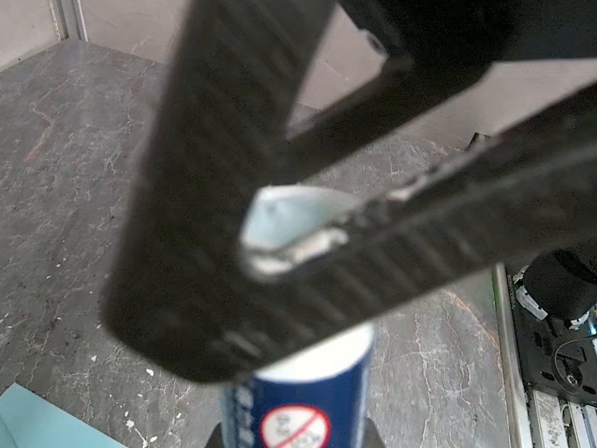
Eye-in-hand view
In this picture, how far from the camera is the surface at 299,82?
[a] 2 centimetres
[b] 3 centimetres

[b]

The surface at 37,362: more than 50 centimetres from the lens or not?
[a] No
[b] Yes

[a]

what is distance of the surface at 439,402 to the camera
[a] 139 centimetres
[b] 68 centimetres
[c] 33 centimetres
[d] 16 centimetres

[c]

How far is the surface at 299,82 away from the surface at 313,428?
[a] 5 centimetres
[b] 3 centimetres

[a]

So how far away from us is the surface at 313,428 in this picture?
[a] 10 centimetres
[b] 6 centimetres
[c] 18 centimetres
[d] 33 centimetres

[b]

